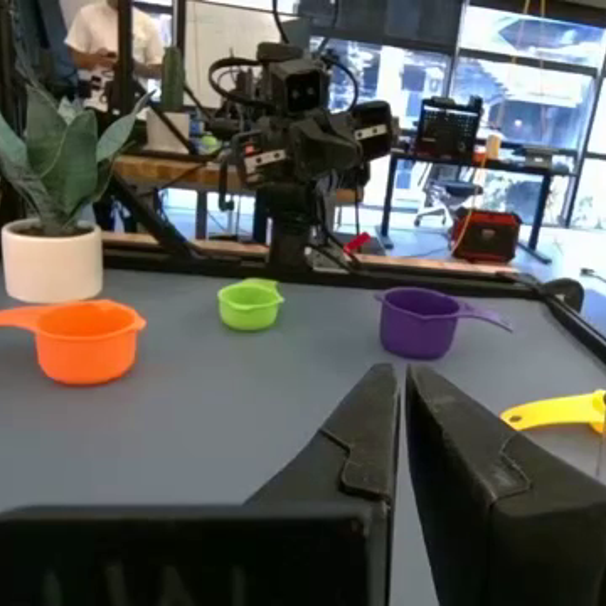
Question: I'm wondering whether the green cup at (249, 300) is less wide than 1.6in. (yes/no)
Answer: no

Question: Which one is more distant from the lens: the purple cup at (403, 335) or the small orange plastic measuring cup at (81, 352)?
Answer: the purple cup

